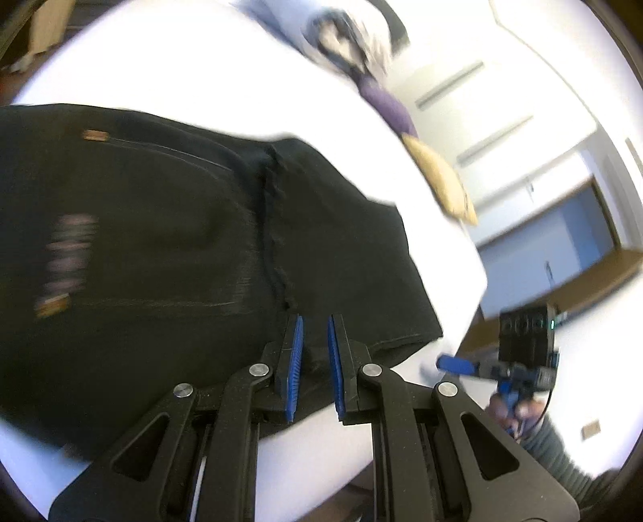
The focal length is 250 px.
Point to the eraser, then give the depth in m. I don't see the eraser anywhere in the frame.
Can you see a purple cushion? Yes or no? yes
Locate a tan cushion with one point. (x=442, y=180)
